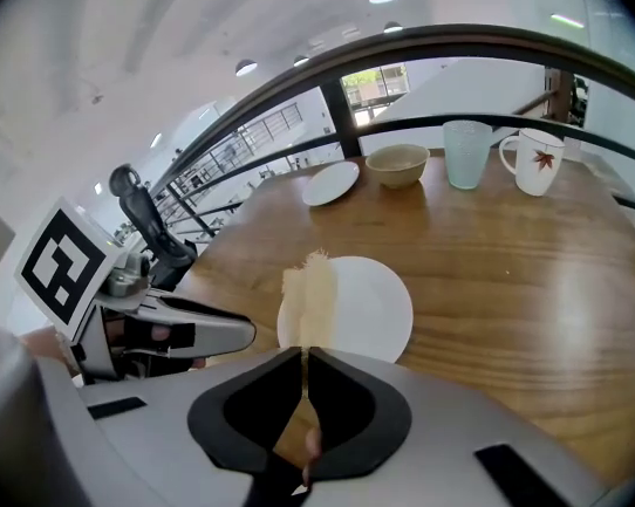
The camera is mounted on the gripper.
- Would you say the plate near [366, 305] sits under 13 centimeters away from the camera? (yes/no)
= No.
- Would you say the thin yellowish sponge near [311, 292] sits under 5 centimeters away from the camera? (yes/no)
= No.
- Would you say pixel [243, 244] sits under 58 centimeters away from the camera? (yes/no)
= Yes.
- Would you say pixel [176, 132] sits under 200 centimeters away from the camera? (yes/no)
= No.
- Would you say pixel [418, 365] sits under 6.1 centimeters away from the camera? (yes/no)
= No.
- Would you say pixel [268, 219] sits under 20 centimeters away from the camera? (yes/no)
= No.
